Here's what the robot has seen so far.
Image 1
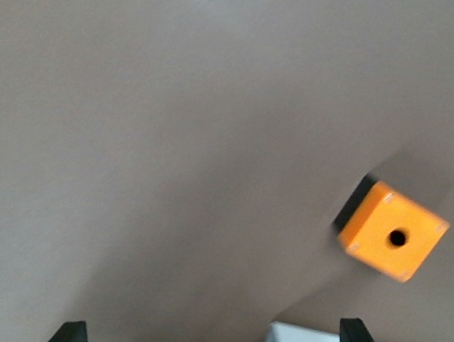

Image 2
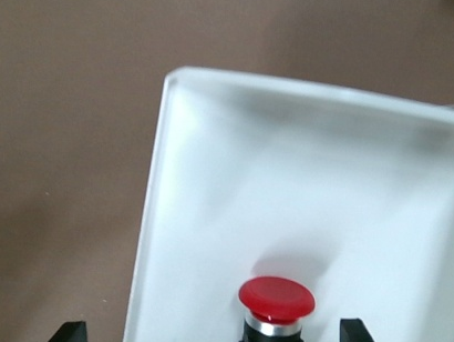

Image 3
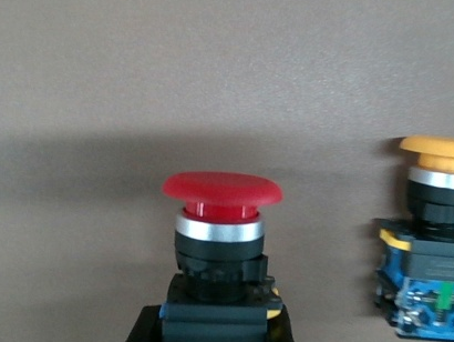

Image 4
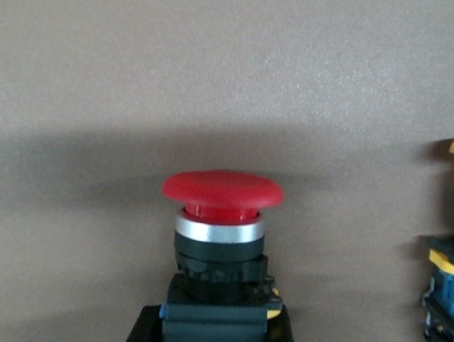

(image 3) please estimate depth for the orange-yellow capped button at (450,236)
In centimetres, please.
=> approx. 16.0 centimeters
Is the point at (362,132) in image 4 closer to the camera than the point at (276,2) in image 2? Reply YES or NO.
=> YES
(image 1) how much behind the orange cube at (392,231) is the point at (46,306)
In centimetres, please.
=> approx. 7.2 centimeters
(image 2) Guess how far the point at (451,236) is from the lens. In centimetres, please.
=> approx. 22.5 centimeters
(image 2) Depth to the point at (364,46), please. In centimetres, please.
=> approx. 36.3 centimeters
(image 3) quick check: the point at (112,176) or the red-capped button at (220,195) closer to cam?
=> the red-capped button at (220,195)
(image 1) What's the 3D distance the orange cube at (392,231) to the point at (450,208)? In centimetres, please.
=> approx. 10.0 centimeters
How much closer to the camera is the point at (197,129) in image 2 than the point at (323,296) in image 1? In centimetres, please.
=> 29.7 centimeters
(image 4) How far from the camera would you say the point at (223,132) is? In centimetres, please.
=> approx. 15.5 centimeters
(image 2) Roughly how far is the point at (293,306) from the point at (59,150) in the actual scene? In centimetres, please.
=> approx. 26.2 centimeters
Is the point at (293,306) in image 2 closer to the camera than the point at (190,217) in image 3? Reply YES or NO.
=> NO
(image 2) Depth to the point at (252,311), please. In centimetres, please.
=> approx. 20.1 centimeters
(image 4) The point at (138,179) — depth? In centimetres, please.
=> approx. 15.8 centimeters
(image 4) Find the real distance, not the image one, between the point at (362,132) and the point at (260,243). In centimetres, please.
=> approx. 5.6 centimeters
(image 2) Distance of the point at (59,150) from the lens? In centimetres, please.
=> approx. 37.5 centimeters
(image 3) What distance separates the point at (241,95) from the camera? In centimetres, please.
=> approx. 18.0 centimeters
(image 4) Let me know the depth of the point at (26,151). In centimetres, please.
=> approx. 15.9 centimeters
